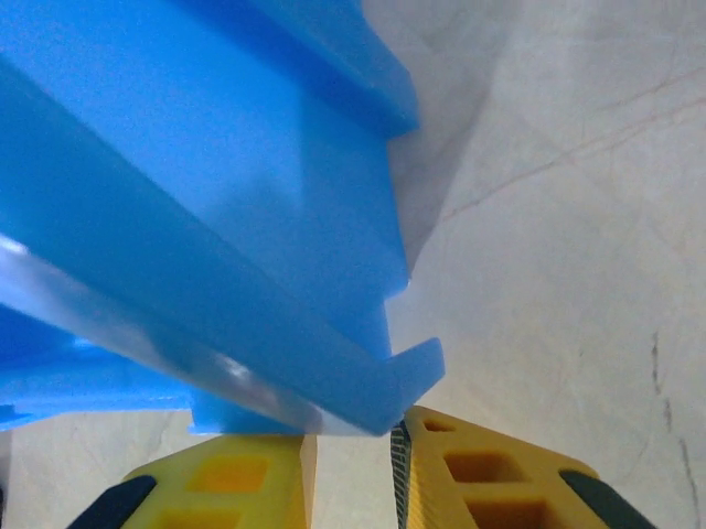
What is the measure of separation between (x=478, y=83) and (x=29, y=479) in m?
0.265

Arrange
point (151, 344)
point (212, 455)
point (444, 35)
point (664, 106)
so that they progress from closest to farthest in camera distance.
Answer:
1. point (151, 344)
2. point (212, 455)
3. point (664, 106)
4. point (444, 35)

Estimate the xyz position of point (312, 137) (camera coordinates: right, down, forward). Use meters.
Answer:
(-0.007, -0.025, 0.085)

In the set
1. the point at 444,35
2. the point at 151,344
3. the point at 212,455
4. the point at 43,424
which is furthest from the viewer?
the point at 43,424

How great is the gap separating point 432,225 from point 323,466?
8.0 cm

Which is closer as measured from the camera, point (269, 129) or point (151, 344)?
point (151, 344)

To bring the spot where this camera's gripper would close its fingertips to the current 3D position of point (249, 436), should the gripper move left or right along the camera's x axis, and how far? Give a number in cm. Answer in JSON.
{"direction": "left", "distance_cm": 1.8}

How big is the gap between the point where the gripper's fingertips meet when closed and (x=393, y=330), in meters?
0.034

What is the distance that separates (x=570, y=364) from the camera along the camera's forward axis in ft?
0.328

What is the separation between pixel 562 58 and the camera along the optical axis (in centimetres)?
9.9

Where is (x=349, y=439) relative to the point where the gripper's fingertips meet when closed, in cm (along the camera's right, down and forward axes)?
(-0.1, 1.6, 3.5)

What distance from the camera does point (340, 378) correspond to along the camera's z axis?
0.206 ft

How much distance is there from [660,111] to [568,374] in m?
0.060

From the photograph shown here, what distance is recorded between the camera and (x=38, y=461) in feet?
0.683

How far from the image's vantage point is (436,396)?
0.115 meters

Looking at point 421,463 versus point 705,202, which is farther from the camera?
point 705,202

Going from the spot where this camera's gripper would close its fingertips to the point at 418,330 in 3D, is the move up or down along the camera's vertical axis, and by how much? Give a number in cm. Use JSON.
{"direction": "up", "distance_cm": 1.8}

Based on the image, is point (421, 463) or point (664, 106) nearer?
point (421, 463)

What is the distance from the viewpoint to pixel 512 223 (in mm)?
105

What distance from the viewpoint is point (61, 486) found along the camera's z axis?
20.0 cm

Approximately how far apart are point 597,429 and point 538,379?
16mm

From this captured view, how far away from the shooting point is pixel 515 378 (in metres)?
0.106

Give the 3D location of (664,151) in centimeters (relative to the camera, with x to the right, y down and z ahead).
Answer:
(6.7, -2.4, 9.1)

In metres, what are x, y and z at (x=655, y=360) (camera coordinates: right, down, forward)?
(0.066, 0.020, 0.092)

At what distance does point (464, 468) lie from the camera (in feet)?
0.235

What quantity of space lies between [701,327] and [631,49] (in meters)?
0.061

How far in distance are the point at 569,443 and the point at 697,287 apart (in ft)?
0.145
